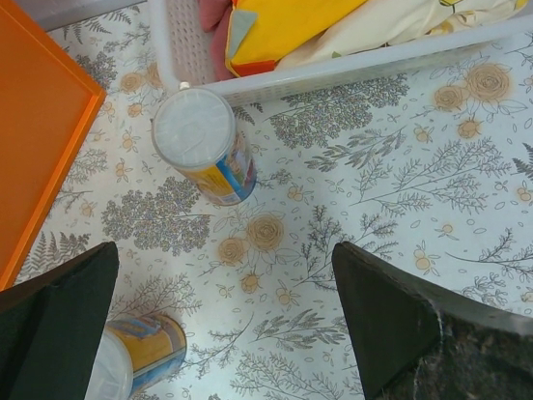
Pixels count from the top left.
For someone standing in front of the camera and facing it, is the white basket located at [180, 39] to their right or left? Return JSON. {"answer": "right"}
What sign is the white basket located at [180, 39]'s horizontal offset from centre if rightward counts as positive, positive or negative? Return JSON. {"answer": "negative"}
